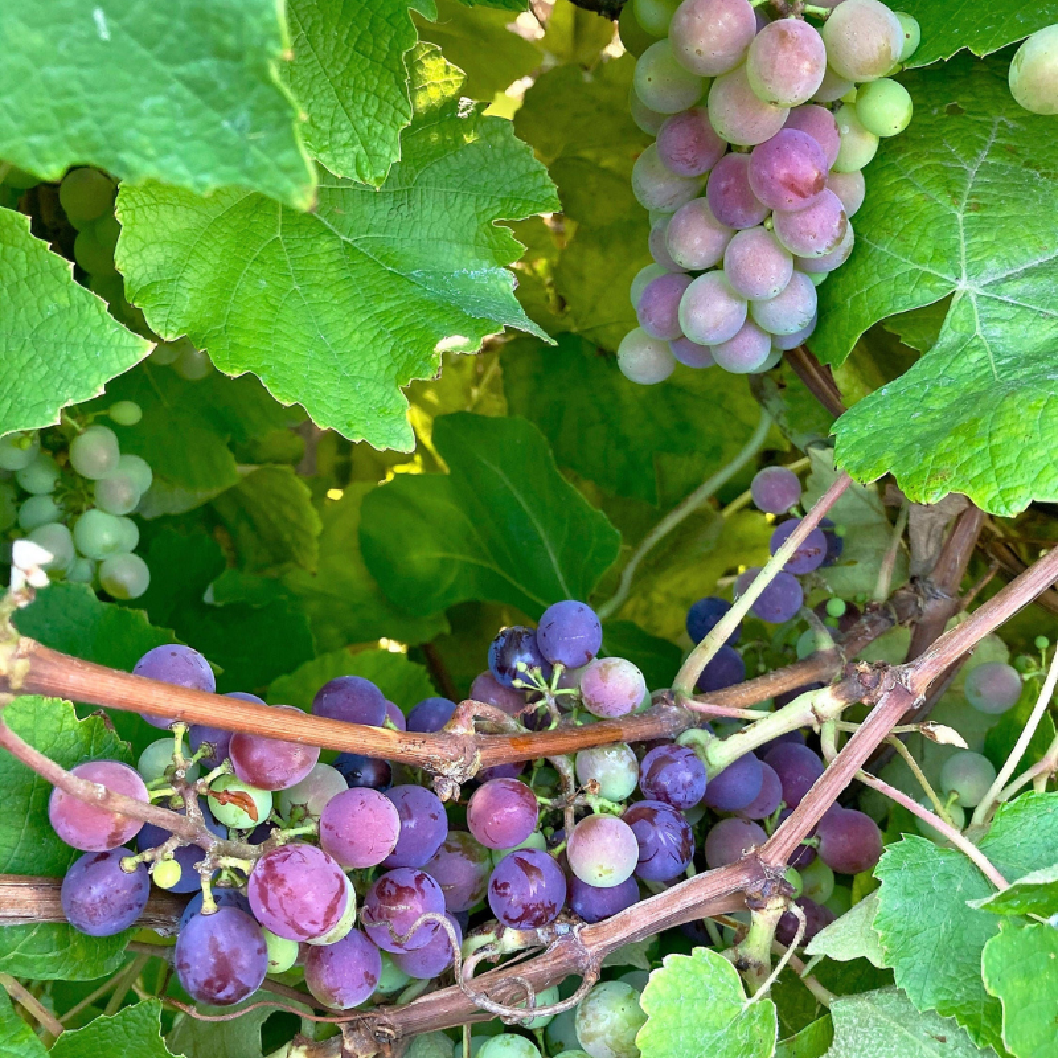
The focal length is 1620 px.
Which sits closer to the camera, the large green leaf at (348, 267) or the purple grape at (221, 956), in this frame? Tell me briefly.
Looks like the purple grape.
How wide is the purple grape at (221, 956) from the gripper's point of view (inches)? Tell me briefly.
Best guess: 0.7 inches.
